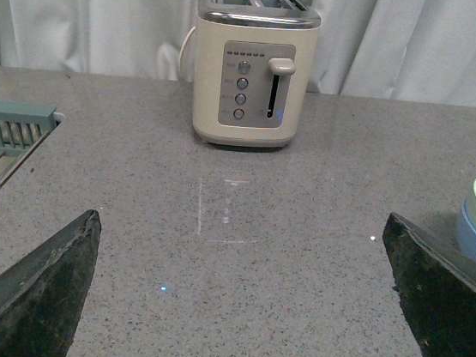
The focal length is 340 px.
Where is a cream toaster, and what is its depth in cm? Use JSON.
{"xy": [256, 33], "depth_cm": 39.9}
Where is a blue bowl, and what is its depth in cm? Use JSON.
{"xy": [469, 238], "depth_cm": 31.9}
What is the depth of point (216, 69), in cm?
42.4
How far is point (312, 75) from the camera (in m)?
0.690
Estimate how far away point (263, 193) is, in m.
0.421
